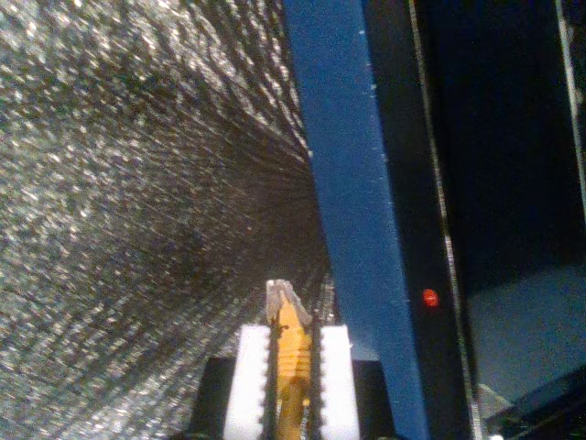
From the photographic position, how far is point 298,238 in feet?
0.908

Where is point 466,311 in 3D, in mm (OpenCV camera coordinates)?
(101, 57, 341)

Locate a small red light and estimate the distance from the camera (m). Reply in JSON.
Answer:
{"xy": [428, 296], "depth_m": 0.342}

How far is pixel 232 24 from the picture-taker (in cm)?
25.8

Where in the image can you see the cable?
[290, 367]

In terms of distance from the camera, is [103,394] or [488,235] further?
[488,235]

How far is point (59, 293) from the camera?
223 mm

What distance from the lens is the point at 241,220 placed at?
0.859ft

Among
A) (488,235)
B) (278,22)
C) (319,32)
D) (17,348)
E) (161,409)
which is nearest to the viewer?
(17,348)

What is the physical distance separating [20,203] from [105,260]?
0.039 m

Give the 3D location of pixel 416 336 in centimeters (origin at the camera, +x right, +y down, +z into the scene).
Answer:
(7.3, 7.4, 35.1)

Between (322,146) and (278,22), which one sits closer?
(278,22)

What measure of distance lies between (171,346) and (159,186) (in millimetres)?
70

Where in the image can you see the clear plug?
(281,298)

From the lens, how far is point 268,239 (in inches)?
10.58

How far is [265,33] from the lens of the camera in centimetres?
26.7

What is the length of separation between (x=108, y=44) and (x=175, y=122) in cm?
4.1

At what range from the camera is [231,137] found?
259 millimetres

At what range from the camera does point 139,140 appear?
0.783 ft

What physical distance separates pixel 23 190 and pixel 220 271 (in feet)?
0.288
